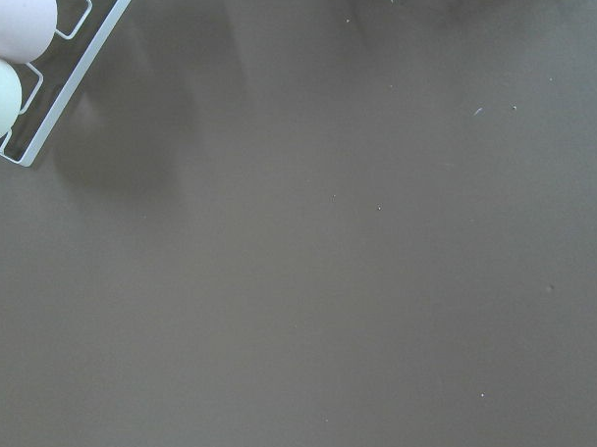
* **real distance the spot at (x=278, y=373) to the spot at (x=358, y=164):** 20.2 cm
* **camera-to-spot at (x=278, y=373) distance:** 40.2 cm
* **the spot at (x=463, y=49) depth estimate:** 42.3 cm
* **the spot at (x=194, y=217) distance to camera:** 42.8 cm
